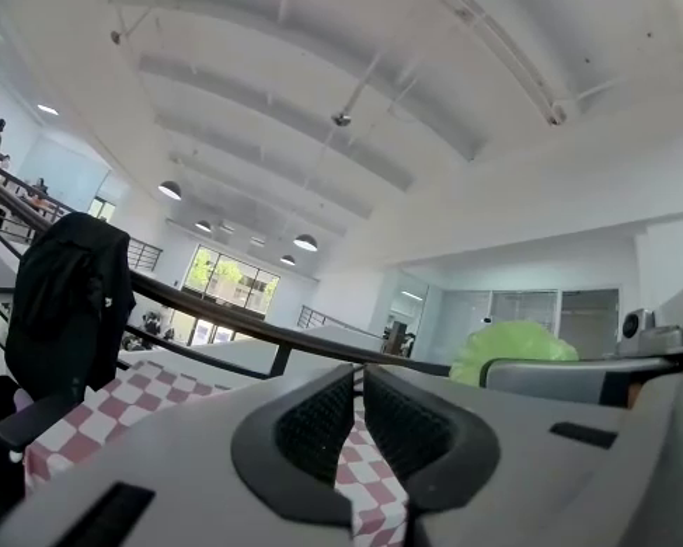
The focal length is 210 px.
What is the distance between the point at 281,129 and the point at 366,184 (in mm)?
1889

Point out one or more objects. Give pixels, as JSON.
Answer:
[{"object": "checked cloth", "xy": [366, 469]}]

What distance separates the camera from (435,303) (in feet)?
14.498

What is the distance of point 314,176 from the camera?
167.42 inches

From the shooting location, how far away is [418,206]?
3222mm

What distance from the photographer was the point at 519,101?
1337 millimetres

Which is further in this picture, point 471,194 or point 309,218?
point 309,218

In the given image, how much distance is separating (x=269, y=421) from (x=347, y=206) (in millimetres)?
4900

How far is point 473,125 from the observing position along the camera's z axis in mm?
1937

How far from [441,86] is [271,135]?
2.938 m

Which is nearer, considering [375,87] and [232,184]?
[375,87]

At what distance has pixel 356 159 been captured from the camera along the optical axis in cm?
332.9

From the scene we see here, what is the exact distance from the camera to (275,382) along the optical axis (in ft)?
0.281

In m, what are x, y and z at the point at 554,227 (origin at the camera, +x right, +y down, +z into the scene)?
(1.678, -0.348, 1.193)

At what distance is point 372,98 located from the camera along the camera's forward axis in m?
2.187

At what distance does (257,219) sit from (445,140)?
5.628 meters

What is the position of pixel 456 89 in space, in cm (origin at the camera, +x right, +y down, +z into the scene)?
(118.6, -195.5, 159.8)
